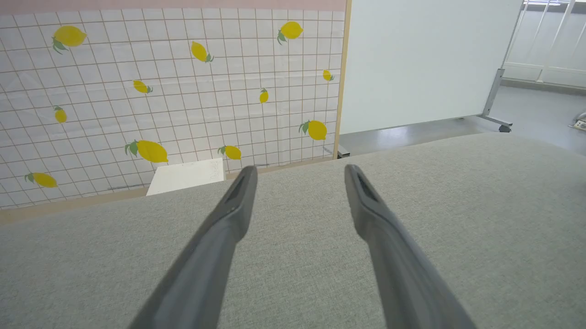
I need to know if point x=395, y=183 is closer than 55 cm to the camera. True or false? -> true
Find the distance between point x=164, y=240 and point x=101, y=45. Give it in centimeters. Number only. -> 61.7
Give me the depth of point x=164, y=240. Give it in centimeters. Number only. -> 22.8
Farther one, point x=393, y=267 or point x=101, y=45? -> point x=101, y=45
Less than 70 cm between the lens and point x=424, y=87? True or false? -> false
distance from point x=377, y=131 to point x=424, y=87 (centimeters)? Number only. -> 32.3
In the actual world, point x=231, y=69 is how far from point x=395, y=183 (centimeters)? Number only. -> 58.5
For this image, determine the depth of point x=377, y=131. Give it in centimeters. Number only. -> 125.5
